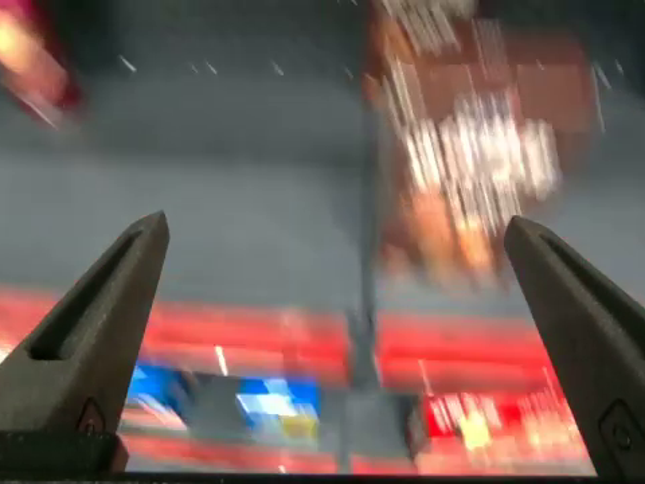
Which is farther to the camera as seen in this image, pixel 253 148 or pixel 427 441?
pixel 427 441

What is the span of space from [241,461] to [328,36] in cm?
57.7

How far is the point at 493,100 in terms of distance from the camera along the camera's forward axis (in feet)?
0.88

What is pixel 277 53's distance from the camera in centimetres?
47.5

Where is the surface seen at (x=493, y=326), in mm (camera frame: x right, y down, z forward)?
(120, 59, 309)

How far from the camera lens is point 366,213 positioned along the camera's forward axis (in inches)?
15.04

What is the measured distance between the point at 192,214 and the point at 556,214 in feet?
0.98

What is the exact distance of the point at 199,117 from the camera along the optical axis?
1.458 ft

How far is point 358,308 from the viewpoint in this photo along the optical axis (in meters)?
0.33

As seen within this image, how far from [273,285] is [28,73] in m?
0.31

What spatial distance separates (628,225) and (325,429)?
48.6 centimetres

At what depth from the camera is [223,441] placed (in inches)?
25.22

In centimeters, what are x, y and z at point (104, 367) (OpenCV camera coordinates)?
(-4.2, 2.4, 8.2)

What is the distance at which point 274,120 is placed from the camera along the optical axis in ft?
1.47

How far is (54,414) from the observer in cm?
6.4

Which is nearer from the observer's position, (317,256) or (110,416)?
(110,416)

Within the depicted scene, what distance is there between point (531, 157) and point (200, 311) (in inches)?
9.71

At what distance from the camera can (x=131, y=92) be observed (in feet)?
1.52

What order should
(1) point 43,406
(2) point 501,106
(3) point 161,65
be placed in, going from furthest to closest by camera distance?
(3) point 161,65 → (2) point 501,106 → (1) point 43,406

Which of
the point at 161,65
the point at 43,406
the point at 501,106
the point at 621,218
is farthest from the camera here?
the point at 161,65

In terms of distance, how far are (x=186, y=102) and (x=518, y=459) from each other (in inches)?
24.06

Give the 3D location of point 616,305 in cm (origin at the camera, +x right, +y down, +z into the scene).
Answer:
(6.0, 1.3, 9.1)

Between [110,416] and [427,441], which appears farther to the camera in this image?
[427,441]
